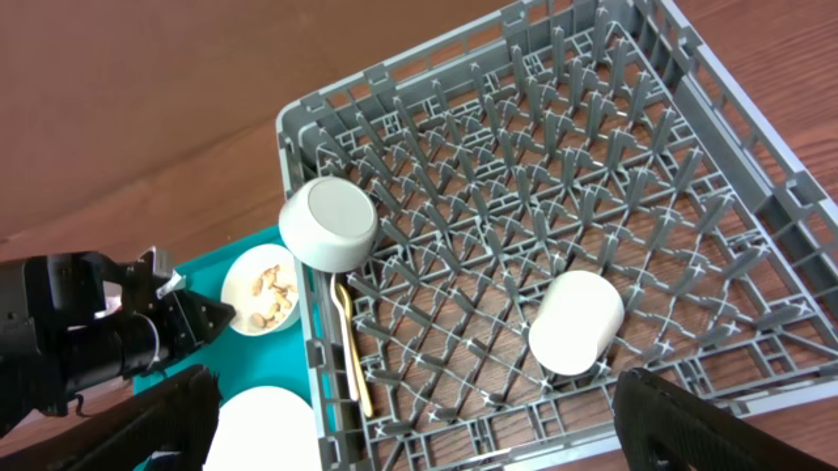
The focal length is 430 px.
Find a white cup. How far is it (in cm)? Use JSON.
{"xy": [574, 327], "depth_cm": 34.8}
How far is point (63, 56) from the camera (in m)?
0.560
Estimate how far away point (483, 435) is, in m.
0.442
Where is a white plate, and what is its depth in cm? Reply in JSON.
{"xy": [266, 432], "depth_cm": 51.6}
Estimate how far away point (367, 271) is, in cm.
55.4
